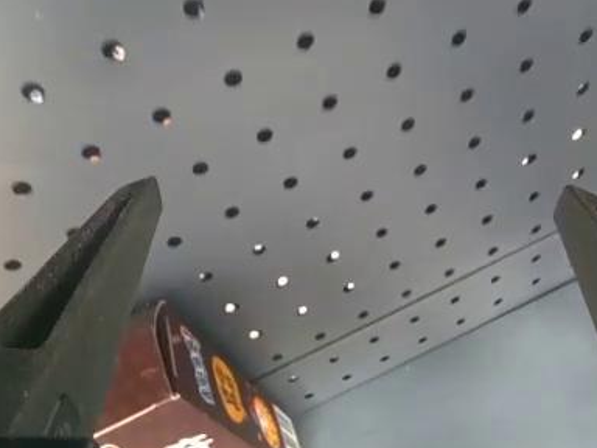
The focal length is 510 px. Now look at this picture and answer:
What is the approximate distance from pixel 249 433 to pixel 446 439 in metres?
0.116

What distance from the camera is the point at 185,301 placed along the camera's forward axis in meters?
0.221

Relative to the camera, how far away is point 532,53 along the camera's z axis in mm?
189

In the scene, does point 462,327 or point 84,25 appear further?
point 462,327

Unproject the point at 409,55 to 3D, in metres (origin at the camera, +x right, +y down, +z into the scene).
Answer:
(0.038, -0.058, 0.174)

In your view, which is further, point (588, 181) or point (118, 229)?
point (588, 181)

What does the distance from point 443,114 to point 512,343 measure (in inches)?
6.50

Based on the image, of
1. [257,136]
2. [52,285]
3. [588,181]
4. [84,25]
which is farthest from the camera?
[588,181]

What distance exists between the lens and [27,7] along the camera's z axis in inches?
5.16

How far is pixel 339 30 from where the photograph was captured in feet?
0.525

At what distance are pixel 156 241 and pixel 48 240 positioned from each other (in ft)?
0.120

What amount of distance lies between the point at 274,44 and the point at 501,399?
227 mm

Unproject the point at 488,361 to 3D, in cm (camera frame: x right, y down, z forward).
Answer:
(11.2, 8.1, 29.2)

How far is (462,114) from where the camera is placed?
0.650 feet

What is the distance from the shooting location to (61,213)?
0.574 feet

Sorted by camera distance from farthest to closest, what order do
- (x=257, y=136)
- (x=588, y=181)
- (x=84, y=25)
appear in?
1. (x=588, y=181)
2. (x=257, y=136)
3. (x=84, y=25)

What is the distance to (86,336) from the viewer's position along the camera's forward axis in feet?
0.301

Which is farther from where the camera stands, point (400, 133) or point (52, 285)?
point (400, 133)

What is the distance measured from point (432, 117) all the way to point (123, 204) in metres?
0.126

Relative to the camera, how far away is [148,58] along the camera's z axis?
149 mm

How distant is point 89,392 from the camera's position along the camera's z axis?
93mm

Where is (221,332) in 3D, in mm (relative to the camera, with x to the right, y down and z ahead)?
(-36, 51, 241)

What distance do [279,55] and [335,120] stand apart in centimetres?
3.4
